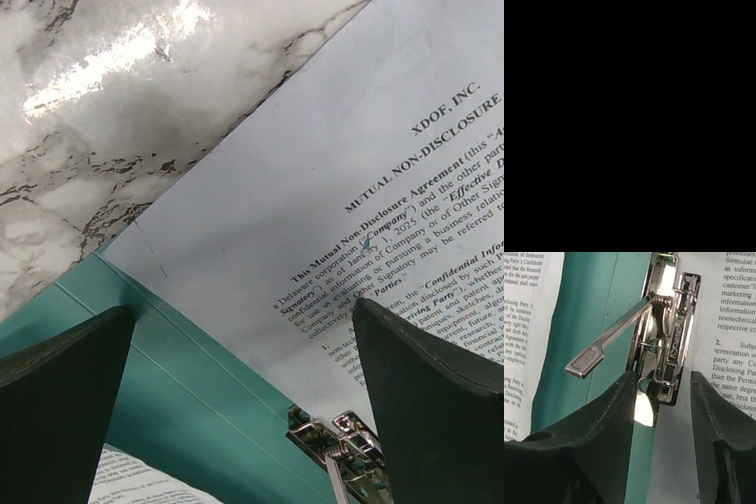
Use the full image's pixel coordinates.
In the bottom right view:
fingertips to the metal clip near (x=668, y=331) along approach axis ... 2.6 centimeters.
